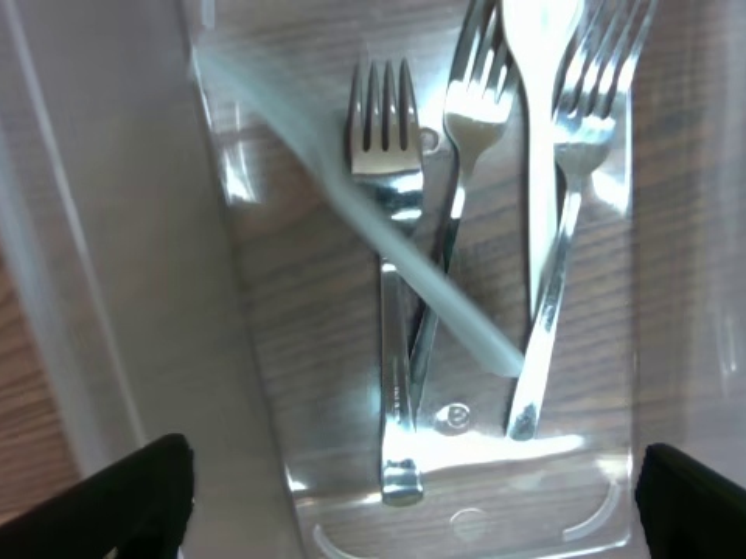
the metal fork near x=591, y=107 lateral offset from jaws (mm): 67 to the right
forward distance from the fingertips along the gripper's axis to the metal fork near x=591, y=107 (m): 0.13
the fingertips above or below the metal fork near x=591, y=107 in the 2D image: below
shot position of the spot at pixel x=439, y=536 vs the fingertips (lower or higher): lower
